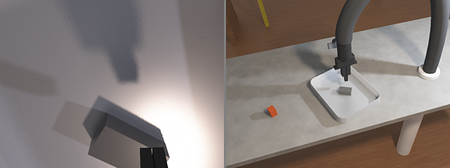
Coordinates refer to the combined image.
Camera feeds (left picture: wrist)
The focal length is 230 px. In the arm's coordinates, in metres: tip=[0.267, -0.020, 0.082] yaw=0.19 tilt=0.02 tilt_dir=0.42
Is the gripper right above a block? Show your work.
Block: pixel (122, 145)
Going straight down, the gripper lands at: (144, 118)
Error right in the picture ~ -0.018 m
Error up in the picture ~ -0.011 m
Picture right, in the arm's axes = (cos(yaw), sin(yaw)) = (cos(0.19), sin(0.19)) = (0.982, 0.189)
Picture up, in the arm's axes = (-sin(yaw), cos(yaw)) = (-0.189, 0.982)
Move = error right * picture right + error up * picture up = -0.018 * (0.982, 0.189) + (-0.011) * (-0.189, 0.982) = (-0.016, -0.014) m
Goal = tip + move = (0.267, -0.020) + (-0.016, -0.014) = (0.251, -0.034) m
Length of the move = sqrt((-0.016)**2 + (-0.014)**2) = 0.021 m
Lined up (within 0.02 m)? 0.021 >= 0.02, so no
